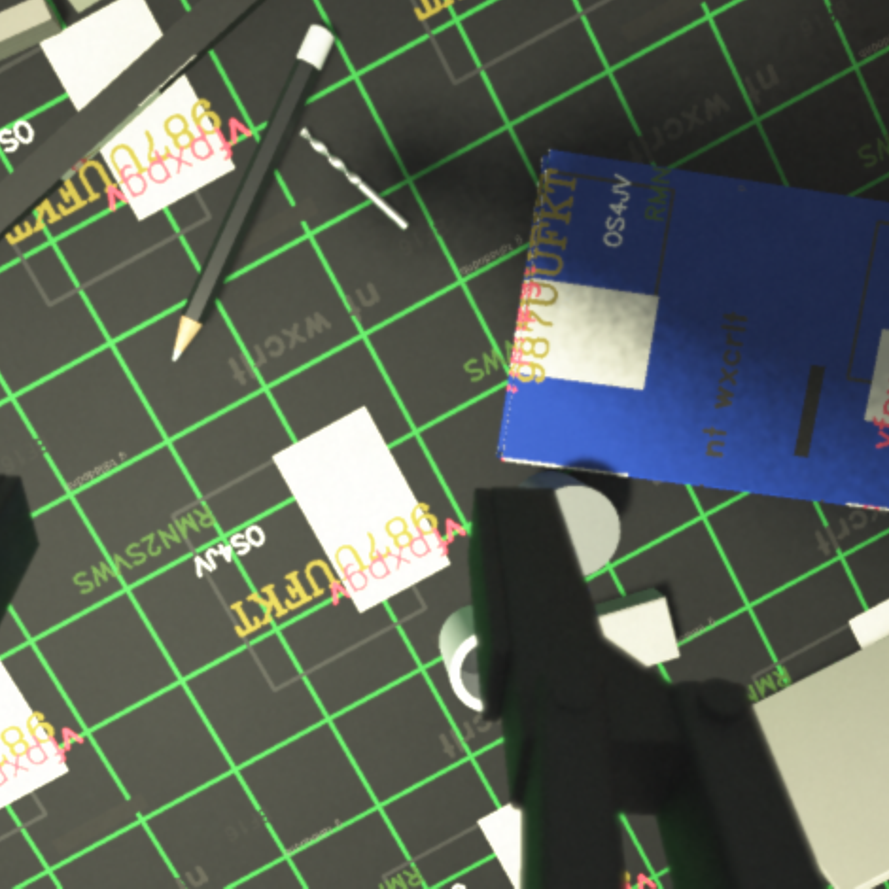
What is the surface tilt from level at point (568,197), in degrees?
around 0°
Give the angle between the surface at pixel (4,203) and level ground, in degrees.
around 0°
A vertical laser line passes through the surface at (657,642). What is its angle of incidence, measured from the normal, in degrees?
around 0°
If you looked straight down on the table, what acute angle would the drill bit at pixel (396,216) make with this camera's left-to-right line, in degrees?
around 42°
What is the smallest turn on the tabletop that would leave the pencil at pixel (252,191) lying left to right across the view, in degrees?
around 64°
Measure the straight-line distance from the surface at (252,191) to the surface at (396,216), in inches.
around 2.2 in
